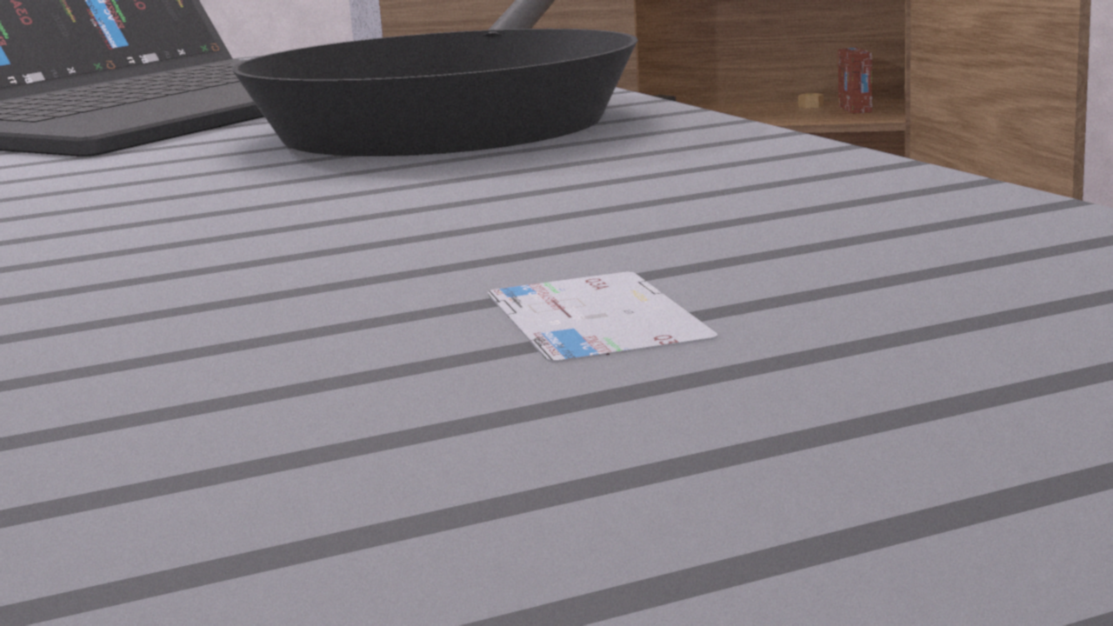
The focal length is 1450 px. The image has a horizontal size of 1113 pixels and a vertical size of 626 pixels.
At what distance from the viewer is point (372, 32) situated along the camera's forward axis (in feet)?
9.782

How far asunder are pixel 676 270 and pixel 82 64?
735 millimetres

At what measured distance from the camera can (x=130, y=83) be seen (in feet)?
3.573

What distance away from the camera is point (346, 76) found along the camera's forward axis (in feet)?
3.103

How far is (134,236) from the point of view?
63.3 centimetres

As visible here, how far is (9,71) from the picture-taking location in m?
1.057

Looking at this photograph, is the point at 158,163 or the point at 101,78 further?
the point at 101,78

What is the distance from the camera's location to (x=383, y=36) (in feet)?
6.774

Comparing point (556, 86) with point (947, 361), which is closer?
point (947, 361)

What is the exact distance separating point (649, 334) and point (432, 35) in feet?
1.878

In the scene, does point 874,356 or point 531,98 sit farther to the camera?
point 531,98

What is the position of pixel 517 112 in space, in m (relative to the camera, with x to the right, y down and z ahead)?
(-0.021, -0.108, 0.778)

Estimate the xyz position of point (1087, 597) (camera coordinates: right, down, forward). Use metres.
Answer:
(0.100, 0.054, 0.274)

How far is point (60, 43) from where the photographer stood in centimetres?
110.2

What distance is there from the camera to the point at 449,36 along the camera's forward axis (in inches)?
38.31

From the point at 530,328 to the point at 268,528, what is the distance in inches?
5.95

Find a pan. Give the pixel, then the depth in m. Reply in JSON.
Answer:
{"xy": [440, 99], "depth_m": 0.758}
